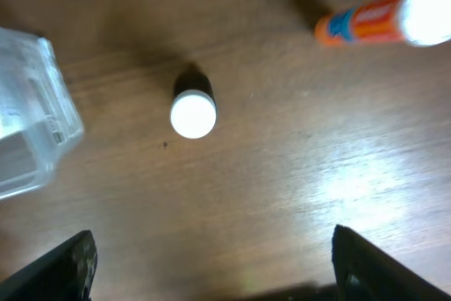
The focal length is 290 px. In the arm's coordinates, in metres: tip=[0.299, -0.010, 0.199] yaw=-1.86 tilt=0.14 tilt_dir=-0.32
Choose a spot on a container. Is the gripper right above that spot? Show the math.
Container: pixel (3, 125)
Going straight down, the gripper lands at: (203, 117)
Error right in the image ≈ -0.147 m
Error up in the image ≈ 0.014 m (measured in the arm's xy plane; from this camera angle, the point appears below the landing spot)
Image right, in the arm's axes = (cos(yaw), sin(yaw)) = (cos(-1.86), sin(-1.86)) = (-0.285, -0.958)
Image up, in the arm's axes = (-sin(yaw), cos(yaw)) = (0.958, -0.285)
Move = error right * image right + error up * image up = -0.147 * (-0.285, -0.958) + 0.014 * (0.958, -0.285) = (0.055, 0.137) m
Goal = tip + move = (0.299, -0.010) + (0.055, 0.137) = (0.354, 0.127) m
Distance to move = sqrt(0.055^2 + 0.137^2) = 0.148 m
Lined up (within 0.02 m)? 0.148 >= 0.02, so no
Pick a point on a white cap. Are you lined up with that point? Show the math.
White cap: pixel (194, 111)
Going straight down, the gripper lands at: (203, 117)
Error right in the image ≈ -0.006 m
Error up in the image ≈ 0.027 m
Image right, in the arm's axes = (cos(yaw), sin(yaw)) = (cos(-1.86), sin(-1.86)) = (-0.285, -0.958)
Image up, in the arm's axes = (-sin(yaw), cos(yaw)) = (0.958, -0.285)
Move = error right * image right + error up * image up = -0.006 * (-0.285, -0.958) + 0.027 * (0.958, -0.285) = (0.028, -0.002) m
Goal = tip + move = (0.299, -0.010) + (0.028, -0.002) = (0.327, -0.012) m
Distance to move = sqrt(0.028^2 + (-0.002)^2) = 0.028 m
Lined up (within 0.02 m)? 0.028 >= 0.02, so no
